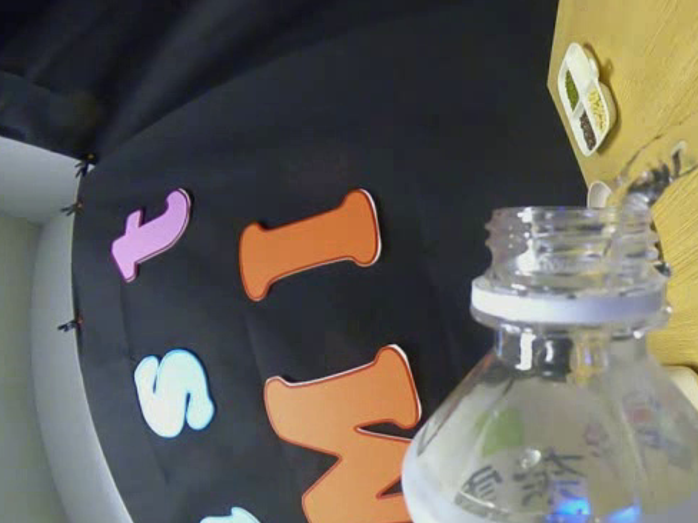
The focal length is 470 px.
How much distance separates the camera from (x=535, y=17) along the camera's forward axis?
855 millimetres

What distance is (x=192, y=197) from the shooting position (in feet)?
3.547

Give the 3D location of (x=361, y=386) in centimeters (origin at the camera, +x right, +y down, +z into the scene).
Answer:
(1.5, 23.8, 77.7)

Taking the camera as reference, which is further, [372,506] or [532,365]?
[372,506]

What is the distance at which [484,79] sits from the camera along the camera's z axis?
855mm

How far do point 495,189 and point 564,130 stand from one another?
7.07 inches

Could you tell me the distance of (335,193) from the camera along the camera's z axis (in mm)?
907

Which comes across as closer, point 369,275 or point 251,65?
point 369,275

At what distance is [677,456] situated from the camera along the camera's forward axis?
0.182ft

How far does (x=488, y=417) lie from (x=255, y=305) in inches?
34.36

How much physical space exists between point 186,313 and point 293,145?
451mm

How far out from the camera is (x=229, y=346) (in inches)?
36.44

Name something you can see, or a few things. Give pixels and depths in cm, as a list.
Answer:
- bottle [564, 500]: 5.6 cm

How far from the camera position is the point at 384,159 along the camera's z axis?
88.6cm

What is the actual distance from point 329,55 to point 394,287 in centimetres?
67.1

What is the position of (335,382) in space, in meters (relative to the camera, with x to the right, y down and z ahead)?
(-0.030, 0.232, 0.798)

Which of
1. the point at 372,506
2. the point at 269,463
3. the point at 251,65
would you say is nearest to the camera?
the point at 372,506

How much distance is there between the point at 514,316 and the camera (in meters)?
0.072
